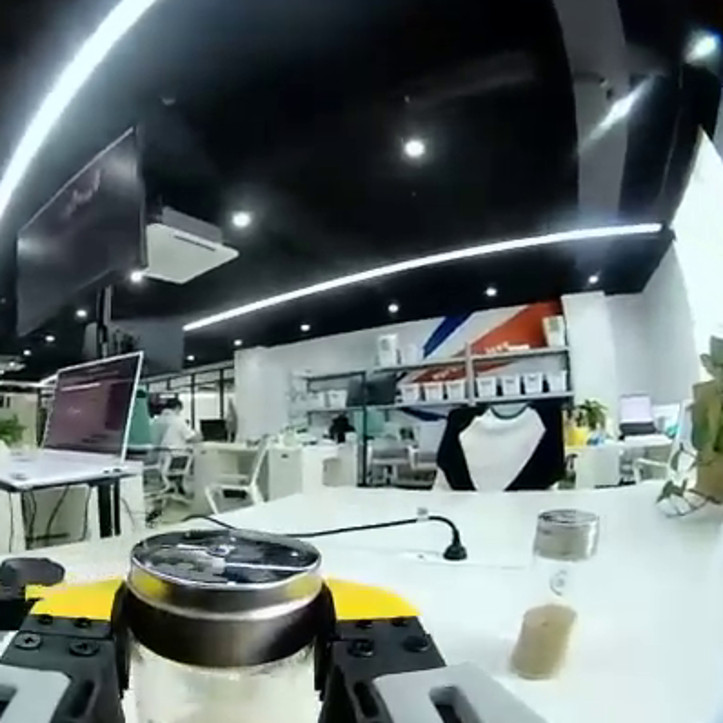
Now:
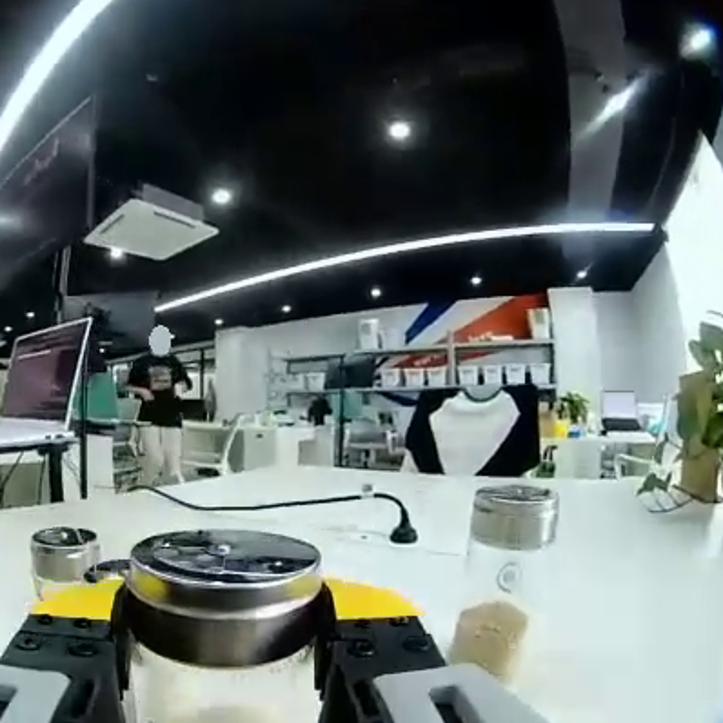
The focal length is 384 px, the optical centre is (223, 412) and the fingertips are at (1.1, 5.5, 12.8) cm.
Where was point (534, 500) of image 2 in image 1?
[584, 522]
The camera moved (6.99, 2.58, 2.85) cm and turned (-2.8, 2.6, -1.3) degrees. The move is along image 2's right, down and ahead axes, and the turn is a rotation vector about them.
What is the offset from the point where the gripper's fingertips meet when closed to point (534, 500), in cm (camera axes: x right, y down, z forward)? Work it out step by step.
In image 1: (584, 522)
Lens distortion: too large to triangulate
Depth ≈ 14.3 cm
Right of the camera ≈ 15.8 cm
Down from the camera ≈ 4.5 cm
Offset = (right, down, depth) − fingertips = (15.8, 4.5, 14.3) − (1.1, 5.5, 12.8) = (14.7, -1.0, 1.5) cm
Between the fingers? no
